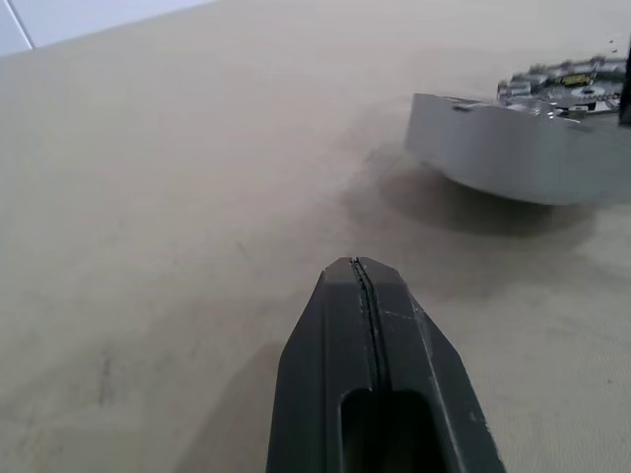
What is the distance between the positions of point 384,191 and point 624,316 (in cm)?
10.9

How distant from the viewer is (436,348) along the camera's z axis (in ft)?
0.21

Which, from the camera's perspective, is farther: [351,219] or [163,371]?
[351,219]

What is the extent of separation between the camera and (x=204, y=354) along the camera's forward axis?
0.14m

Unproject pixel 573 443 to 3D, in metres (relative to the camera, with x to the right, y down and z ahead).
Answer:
(0.068, 0.055, 0.101)

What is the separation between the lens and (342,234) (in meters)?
0.17

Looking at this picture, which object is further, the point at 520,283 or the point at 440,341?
the point at 520,283

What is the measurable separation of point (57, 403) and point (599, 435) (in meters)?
0.16

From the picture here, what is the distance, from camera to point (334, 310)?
6.9cm

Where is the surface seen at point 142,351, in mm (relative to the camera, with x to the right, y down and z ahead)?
(-62, 41, 138)

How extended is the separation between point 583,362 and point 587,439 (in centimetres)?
2.5

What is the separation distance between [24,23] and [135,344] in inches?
23.85

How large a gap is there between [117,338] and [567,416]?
0.15 meters

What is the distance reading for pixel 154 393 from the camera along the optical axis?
0.12 meters

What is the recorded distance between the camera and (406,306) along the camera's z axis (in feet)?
0.23

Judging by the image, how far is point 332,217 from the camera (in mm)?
184

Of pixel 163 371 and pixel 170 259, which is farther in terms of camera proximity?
pixel 170 259

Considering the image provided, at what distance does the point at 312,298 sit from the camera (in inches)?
3.11

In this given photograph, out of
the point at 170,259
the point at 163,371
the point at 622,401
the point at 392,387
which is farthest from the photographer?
the point at 170,259

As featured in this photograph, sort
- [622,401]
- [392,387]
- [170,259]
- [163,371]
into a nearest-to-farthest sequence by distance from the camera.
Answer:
[392,387] → [622,401] → [163,371] → [170,259]

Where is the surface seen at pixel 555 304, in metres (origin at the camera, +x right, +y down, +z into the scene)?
(0.085, 0.024, 0.137)

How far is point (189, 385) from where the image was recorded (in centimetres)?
12.6
